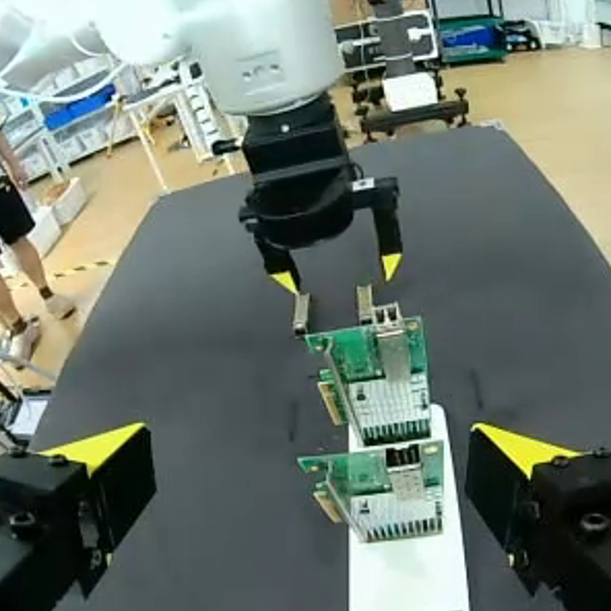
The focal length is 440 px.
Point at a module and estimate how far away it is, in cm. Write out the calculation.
Position in the image: (374, 376)
Edge pixels: (321, 371), (426, 360)
Size in the image = sqrt((426 - 321)**2 + (371 - 360)**2) = 106 px
Actual size ~ 6.2 cm
Depth = focal length * actual size / size in the image = 440 * 6.2 / 106 = 25.7 cm
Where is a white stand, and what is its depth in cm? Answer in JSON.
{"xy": [415, 576], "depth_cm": 24.0}
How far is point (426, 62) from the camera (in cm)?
284.3
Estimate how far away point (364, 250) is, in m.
0.53
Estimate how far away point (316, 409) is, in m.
0.38
